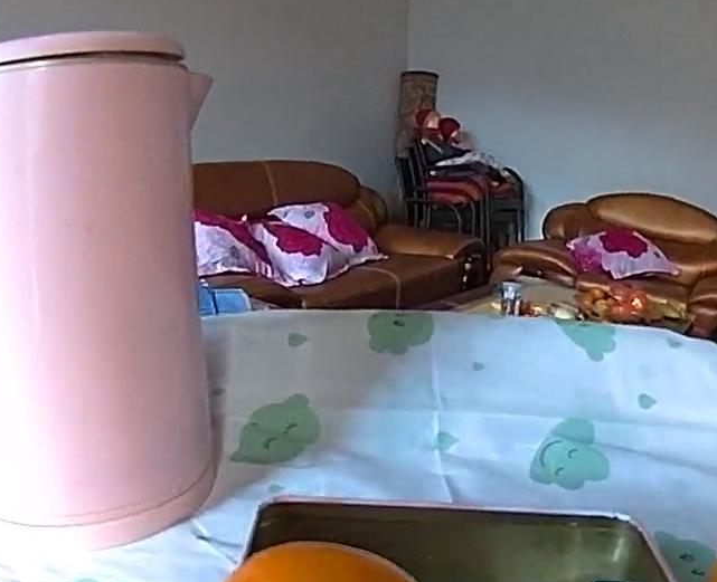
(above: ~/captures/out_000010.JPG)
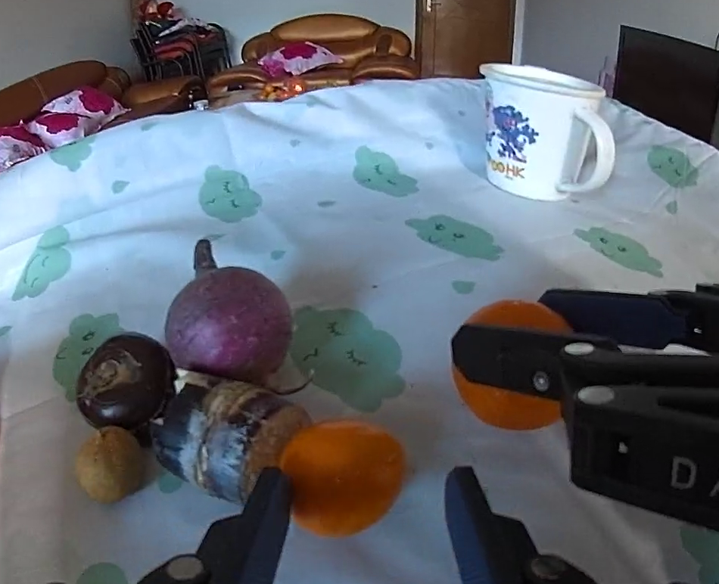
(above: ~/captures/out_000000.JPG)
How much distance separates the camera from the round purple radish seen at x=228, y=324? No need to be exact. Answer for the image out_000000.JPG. 6 inches.
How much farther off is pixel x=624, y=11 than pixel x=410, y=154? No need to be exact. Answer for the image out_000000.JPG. 65 inches.
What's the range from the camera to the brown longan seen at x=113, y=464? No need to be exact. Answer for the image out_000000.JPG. 5 inches.
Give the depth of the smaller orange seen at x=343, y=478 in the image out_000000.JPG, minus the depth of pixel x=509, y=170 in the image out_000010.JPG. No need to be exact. -172 inches.
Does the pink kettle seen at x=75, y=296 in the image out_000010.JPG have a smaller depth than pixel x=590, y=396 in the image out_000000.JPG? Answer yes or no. No.
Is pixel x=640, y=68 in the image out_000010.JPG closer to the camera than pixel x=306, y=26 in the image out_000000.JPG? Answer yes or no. No.
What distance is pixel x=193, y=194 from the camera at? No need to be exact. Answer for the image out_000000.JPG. 13 inches.
